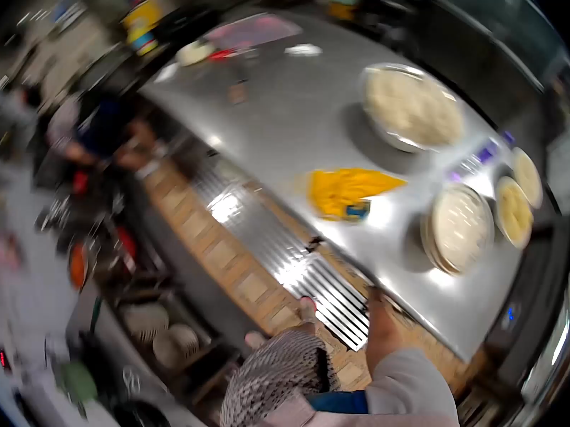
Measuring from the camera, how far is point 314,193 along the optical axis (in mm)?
581

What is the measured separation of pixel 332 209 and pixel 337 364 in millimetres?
1219

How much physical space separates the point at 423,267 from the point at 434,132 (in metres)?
0.388

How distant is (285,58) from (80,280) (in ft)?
4.707

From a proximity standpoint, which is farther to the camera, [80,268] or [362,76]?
[80,268]

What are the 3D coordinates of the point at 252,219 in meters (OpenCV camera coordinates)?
(-0.214, 0.039, 1.426)

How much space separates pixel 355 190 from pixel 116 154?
1737 millimetres

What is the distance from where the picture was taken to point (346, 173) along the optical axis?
570 mm

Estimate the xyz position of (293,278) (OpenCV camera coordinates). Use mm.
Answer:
(54, 411, 1354)

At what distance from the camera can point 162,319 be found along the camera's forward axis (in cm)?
102.5

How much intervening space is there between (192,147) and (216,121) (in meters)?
1.055

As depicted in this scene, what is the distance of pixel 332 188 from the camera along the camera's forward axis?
556mm

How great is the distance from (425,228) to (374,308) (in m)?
0.272

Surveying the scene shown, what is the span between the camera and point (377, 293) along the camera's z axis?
0.571 metres

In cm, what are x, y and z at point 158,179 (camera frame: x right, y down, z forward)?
(-98.7, -27.0, 149.6)

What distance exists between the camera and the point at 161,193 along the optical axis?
1.477m

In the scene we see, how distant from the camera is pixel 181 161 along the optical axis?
158.2 cm

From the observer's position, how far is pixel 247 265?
4.571ft

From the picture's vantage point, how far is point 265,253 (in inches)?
54.76
